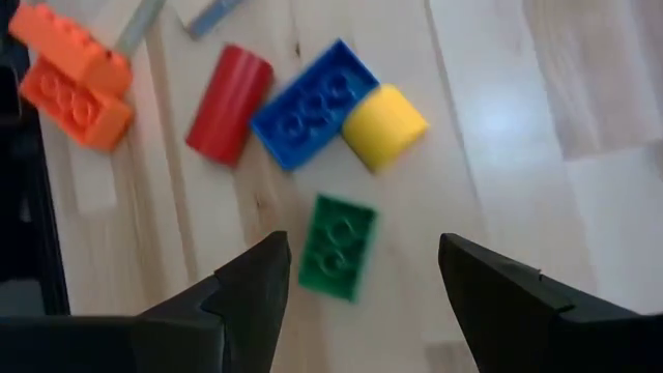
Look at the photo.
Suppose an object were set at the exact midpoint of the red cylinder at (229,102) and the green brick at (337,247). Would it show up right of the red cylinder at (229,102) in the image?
yes
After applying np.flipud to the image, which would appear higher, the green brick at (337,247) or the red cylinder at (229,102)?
the green brick
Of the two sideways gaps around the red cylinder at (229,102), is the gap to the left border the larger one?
no
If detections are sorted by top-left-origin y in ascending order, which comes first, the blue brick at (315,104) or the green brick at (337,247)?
the blue brick
